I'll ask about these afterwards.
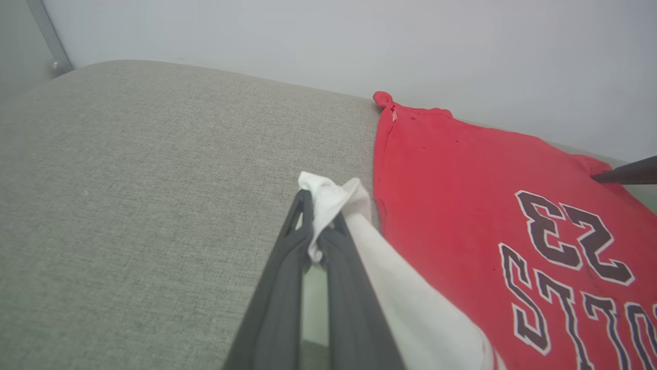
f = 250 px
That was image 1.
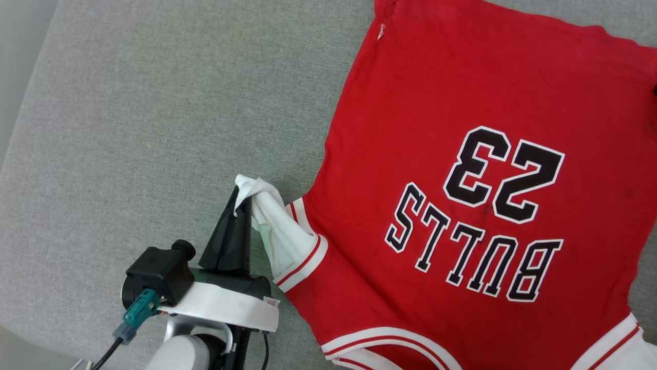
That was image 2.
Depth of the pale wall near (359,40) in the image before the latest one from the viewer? Somewhere near 479 mm.
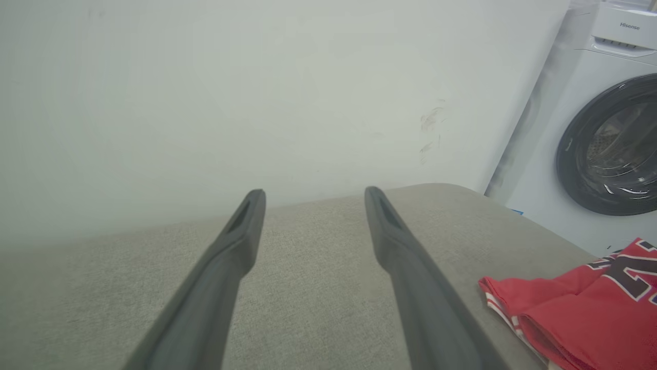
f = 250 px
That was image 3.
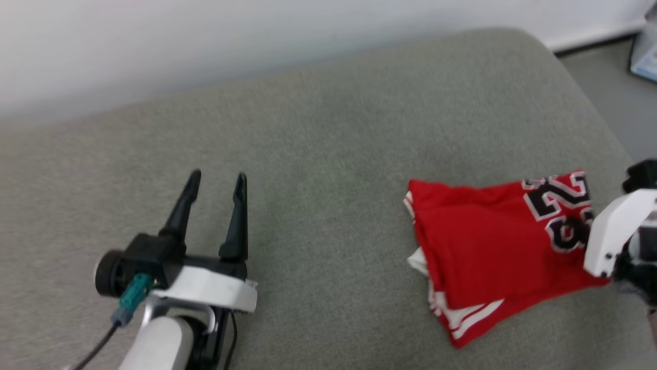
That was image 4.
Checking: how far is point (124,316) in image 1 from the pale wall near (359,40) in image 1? Around 513 mm, point to point.
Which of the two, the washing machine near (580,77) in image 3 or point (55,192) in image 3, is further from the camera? The washing machine near (580,77) in image 3, I'd say.
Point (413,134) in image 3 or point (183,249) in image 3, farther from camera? Point (413,134) in image 3, it's more distant.
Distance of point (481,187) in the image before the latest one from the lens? Close to 1081 mm.
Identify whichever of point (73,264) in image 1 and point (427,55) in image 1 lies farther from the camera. Point (427,55) in image 1 is deeper.
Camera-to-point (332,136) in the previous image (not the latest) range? It's about 598 mm away.
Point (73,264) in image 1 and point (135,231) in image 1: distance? About 35 mm apart.
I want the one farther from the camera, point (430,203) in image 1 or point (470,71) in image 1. Probably point (470,71) in image 1.
